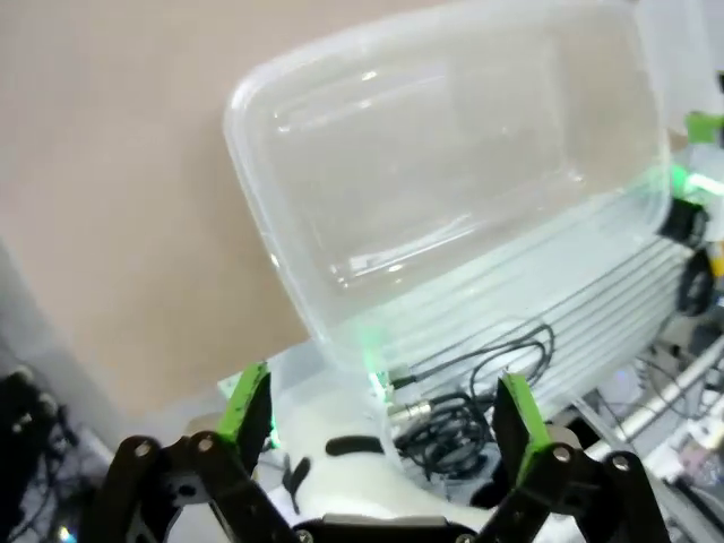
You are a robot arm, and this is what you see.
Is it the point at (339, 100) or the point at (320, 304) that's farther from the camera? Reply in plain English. Of the point at (339, 100) and the point at (320, 304), the more distant from the viewpoint is the point at (320, 304).
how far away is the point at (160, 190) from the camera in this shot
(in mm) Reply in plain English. The camera is separated from the point at (160, 190) by 298 mm.
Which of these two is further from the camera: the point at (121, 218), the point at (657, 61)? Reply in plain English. Out of the point at (121, 218) and the point at (657, 61), the one further from the camera is the point at (657, 61).
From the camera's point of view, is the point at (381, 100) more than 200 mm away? yes
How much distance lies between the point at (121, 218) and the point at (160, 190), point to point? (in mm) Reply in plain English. The estimated distance from the point at (160, 190) to the point at (121, 218) is 42 mm.
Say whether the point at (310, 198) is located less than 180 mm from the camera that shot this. no
